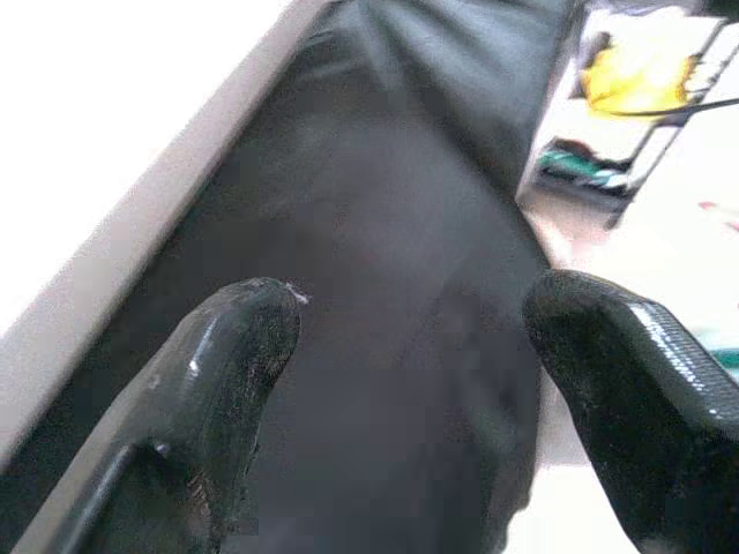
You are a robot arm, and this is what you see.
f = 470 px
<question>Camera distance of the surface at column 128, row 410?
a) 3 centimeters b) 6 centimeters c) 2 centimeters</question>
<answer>b) 6 centimeters</answer>
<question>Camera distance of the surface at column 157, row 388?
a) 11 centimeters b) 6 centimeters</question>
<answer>b) 6 centimeters</answer>
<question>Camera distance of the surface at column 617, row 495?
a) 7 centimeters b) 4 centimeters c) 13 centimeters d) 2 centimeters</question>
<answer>a) 7 centimeters</answer>
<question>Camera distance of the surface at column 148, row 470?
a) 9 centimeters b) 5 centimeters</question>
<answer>b) 5 centimeters</answer>
